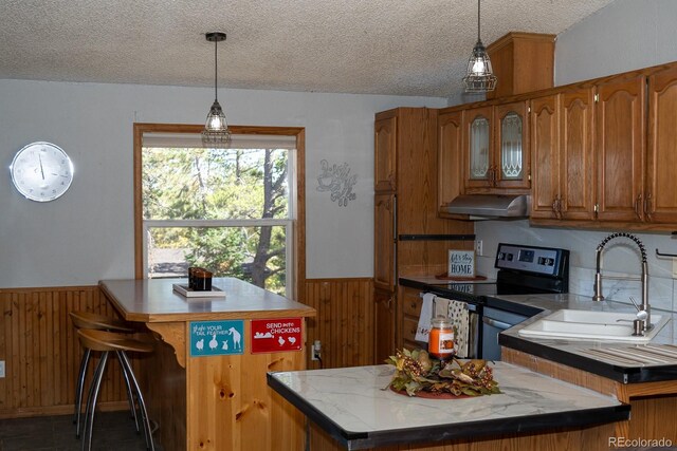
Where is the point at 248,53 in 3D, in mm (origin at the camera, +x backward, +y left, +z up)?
(-5191, 578, 1102)

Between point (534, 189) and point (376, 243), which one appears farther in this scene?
point (376, 243)

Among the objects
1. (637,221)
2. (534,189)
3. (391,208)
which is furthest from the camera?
(391,208)

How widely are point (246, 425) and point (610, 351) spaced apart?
6.19ft

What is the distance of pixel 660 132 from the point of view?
3.79m

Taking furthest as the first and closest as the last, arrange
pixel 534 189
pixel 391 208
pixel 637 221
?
1. pixel 391 208
2. pixel 534 189
3. pixel 637 221

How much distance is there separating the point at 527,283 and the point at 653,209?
1.59 m

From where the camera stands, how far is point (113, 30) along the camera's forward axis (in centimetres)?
466

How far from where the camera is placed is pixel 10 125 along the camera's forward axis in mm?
5609

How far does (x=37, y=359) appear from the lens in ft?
18.6

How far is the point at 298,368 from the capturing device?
13.4 feet

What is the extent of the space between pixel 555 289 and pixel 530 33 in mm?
1612

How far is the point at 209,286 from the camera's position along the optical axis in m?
4.73

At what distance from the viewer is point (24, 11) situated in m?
4.31

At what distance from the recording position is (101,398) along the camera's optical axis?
583cm

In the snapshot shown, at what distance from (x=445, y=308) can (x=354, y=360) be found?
1364 millimetres

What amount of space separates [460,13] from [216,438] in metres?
2.65

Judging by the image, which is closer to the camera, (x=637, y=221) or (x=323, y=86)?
(x=637, y=221)

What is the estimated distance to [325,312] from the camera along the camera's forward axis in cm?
628

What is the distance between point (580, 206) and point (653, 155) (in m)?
0.61

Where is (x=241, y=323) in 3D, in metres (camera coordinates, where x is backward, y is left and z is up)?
(-3.97, 0.47, -0.48)

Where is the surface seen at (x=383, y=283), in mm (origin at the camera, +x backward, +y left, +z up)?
(-6160, -341, -441)
